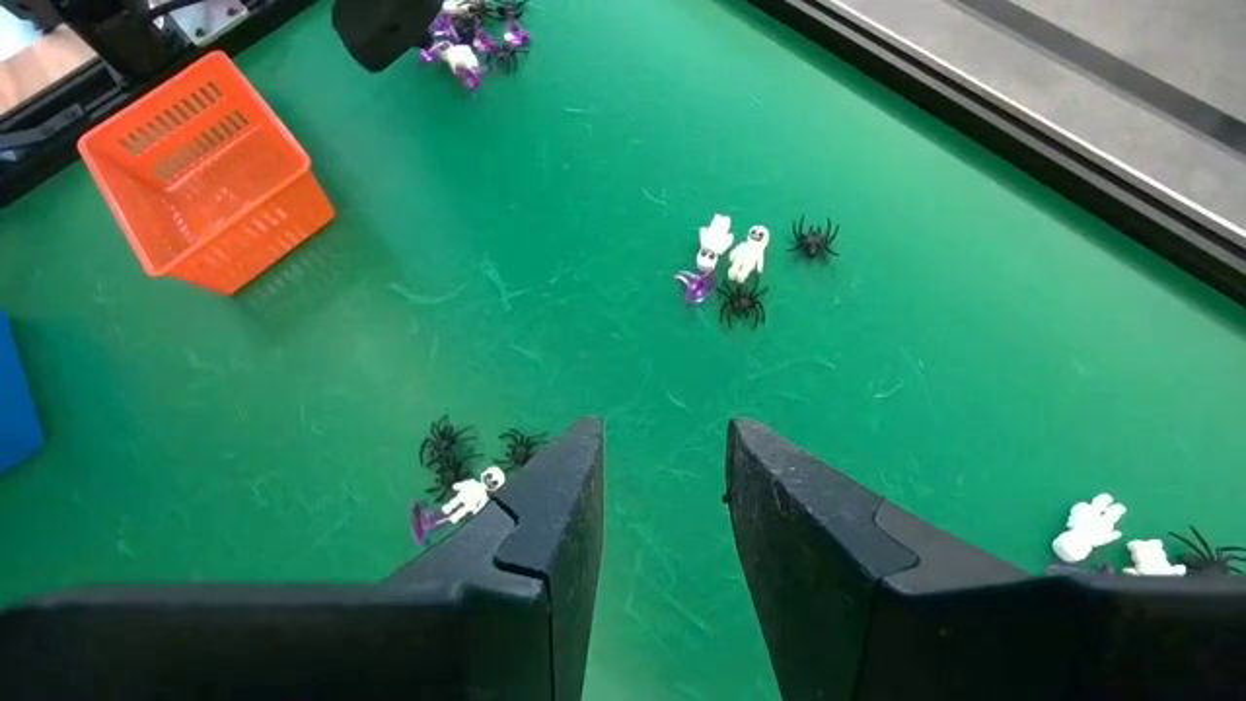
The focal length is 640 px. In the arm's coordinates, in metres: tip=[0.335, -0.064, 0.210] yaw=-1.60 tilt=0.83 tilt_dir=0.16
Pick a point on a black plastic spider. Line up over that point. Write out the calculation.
Black plastic spider: pixel (1213, 557)
Going straight down, the gripper lands at: (729, 581)
Offset right in the picture ≈ 0.208 m
Offset up in the picture ≈ 0.007 m
Picture right, in the arm's axes = (cos(yaw), sin(yaw)) = (cos(-1.60), sin(-1.60)) = (-0.029, -1.000)
Picture up, in the arm's axes = (-sin(yaw), cos(yaw)) = (1.000, -0.029)
Move = offset right · picture right + offset up · picture up = 0.208 · (-0.029, -1.000) + 0.007 · (1.000, -0.029) = (0.001, -0.208) m
New position = tip + move = (0.335, -0.064) + (0.001, -0.208) = (0.336, -0.272) m
Distance to move = √(0.001² + (-0.208)²) = 0.208 m
Lined up already (within 0.02 m)? 0.208 ≥ 0.02, so no
